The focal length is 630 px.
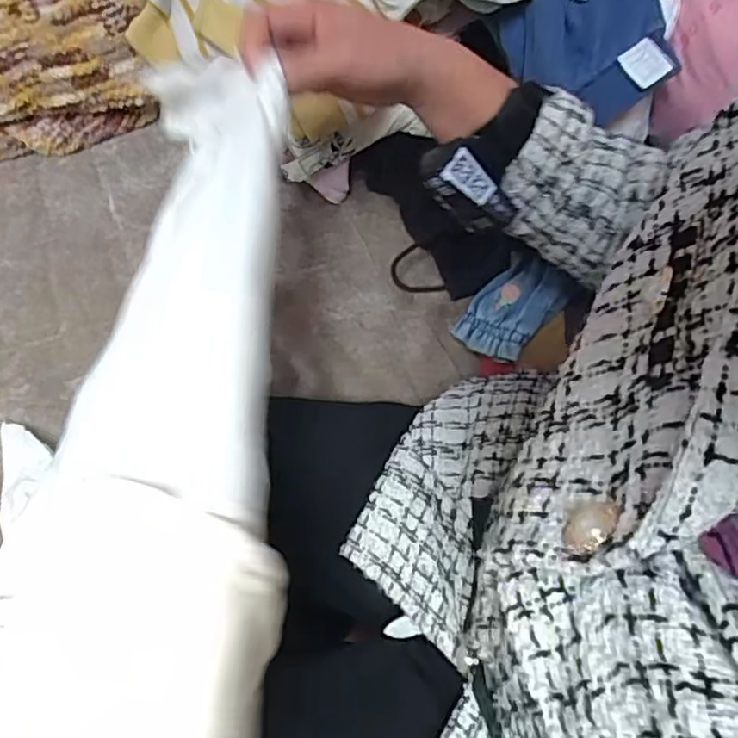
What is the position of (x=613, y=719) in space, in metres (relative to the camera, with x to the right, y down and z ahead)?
(0.070, 0.100, 0.203)

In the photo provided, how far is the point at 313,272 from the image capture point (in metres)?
0.635

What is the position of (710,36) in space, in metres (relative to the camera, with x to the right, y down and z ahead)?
(0.256, -0.252, 0.469)

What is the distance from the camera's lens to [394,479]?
0.461m

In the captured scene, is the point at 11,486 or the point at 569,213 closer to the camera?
the point at 569,213

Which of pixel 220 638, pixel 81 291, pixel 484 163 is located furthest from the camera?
pixel 81 291

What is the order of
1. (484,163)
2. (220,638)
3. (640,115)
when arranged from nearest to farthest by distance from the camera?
(220,638) < (484,163) < (640,115)

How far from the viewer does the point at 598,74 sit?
1.557 ft

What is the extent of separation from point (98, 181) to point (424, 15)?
0.398m

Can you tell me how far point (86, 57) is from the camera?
599mm

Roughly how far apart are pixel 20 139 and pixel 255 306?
0.550 meters

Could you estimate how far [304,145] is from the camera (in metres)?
0.568

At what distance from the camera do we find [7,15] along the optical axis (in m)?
0.581

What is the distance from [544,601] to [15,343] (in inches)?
21.85

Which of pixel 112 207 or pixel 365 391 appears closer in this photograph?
pixel 365 391

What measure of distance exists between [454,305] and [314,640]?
32.1cm

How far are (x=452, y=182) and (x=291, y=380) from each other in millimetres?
255

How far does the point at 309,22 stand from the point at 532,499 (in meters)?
0.294

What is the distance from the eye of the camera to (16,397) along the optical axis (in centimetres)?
56.3

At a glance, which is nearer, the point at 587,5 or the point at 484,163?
the point at 484,163

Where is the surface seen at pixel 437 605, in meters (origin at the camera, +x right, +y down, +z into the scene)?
(0.041, 0.144, 0.415)

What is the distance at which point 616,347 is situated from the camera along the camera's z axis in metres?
0.253

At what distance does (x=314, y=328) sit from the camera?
601mm
